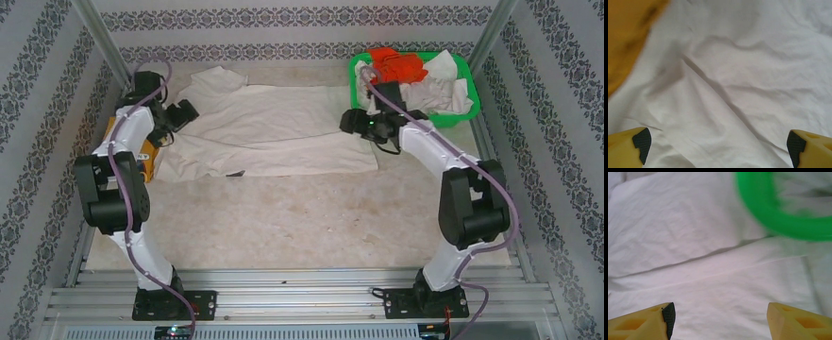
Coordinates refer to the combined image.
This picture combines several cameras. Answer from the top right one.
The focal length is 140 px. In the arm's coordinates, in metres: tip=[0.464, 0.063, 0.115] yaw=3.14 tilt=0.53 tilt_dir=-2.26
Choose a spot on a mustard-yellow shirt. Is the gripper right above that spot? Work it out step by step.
Mustard-yellow shirt: at (625, 34)
Spot straight below the gripper: (693, 106)
Offset right in the picture ≈ -0.071 m
Offset up in the picture ≈ 0.083 m
Picture right, in the arm's axes = (cos(yaw), sin(yaw)) = (cos(3.14), sin(3.14)) = (-1.000, 0.002)
Picture up, in the arm's axes = (-sin(yaw), cos(yaw)) = (-0.002, -1.000)
Move = offset right × picture right + offset up × picture up = -0.071 × (-1.000, 0.002) + 0.083 × (-0.002, -1.000) = (0.071, -0.083) m
Target = tip + move = (0.464, 0.063) + (0.071, -0.083) = (0.535, -0.020) m
Distance to move = √(0.071² + (-0.083)²) = 0.109 m
Lined up (within 0.02 m)? 0.109 ≥ 0.02, so no
